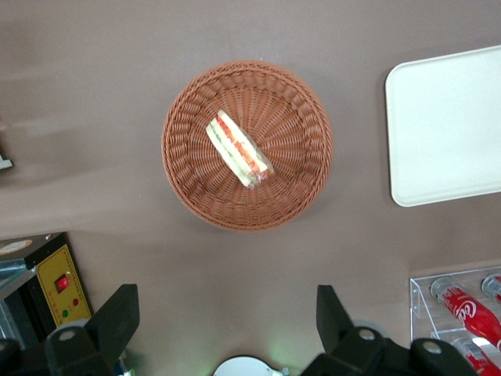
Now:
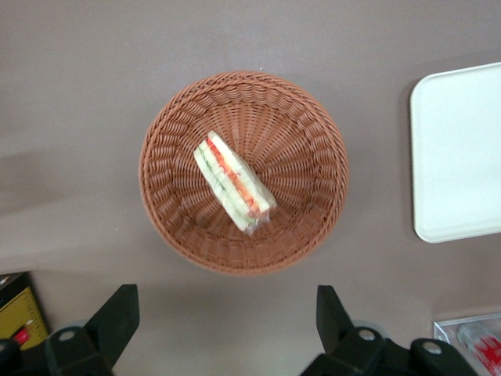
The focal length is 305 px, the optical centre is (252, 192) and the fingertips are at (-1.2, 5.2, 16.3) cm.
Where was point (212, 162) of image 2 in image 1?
[221, 135]
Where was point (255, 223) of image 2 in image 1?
[256, 182]
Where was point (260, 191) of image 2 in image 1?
[260, 157]
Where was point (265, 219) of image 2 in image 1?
[264, 177]
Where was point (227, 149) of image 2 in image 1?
[233, 124]
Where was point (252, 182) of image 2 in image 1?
[254, 149]
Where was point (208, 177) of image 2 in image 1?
[218, 146]
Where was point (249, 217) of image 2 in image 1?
[251, 175]
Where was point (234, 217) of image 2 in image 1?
[239, 175]
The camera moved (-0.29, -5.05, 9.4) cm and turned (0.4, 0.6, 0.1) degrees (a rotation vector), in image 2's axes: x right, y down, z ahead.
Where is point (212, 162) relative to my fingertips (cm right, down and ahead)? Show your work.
In image 1: (221, 135)
Lens distortion: small
Corrected for the turn = (221, 135) rotated by (-0.4, -0.6, -0.1) degrees = (218, 137)
Shift in y = 137 - 162 = -25 px
Pixels from centre = 137 - 192 = -55 px
Depth = (focal length · move down - pixels from centre · move ahead) / shift = (305 · (-5.05) - (-55) · 9.4) / (-25) = (-1540.25 - (-517)) / (-25) = -1023.25 / (-25) = 40.9 cm
Right of the camera = (x - centre x) · depth / focal length = (212 - 252) · 40.9 / 305 = -5.4 cm
Down from the camera = (y - centre y) · depth / focal length = (162 - 192) · 40.9 / 305 = -4.0 cm
Offset = (right, down, depth) - fingertips = (-5.4, -4.0, 40.9) - (-1.2, 5.2, 16.3) = (-4.2, -9.2, 24.6) cm
If I closed now, would that point be between the fingertips? no
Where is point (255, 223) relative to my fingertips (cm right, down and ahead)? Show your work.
In image 1: (256, 182)
Lens distortion: small
Corrected for the turn = (256, 182) rotated by (-0.4, -0.6, -0.1) degrees = (253, 184)
Shift in y = 184 - 223 = -39 px
Pixels from centre = 184 - 192 = -8 px
Depth = (focal length · move down - pixels from centre · move ahead) / shift = (305 · (-5.05) - (-8) · 9.4) / (-39) = (-1540.25 - (-75.2)) / (-39) = -1465.05 / (-39) = 37.6 cm
Right of the camera = (x - centre x) · depth / focal length = (255 - 252) · 37.6 / 305 = 0.4 cm
Down from the camera = (y - centre y) · depth / focal length = (223 - 192) · 37.6 / 305 = 3.8 cm
Offset = (right, down, depth) - fingertips = (0.4, 3.8, 37.6) - (-1.2, 5.2, 16.3) = (1.6, -1.4, 21.3) cm
If I closed now, would that point be between the fingertips? no
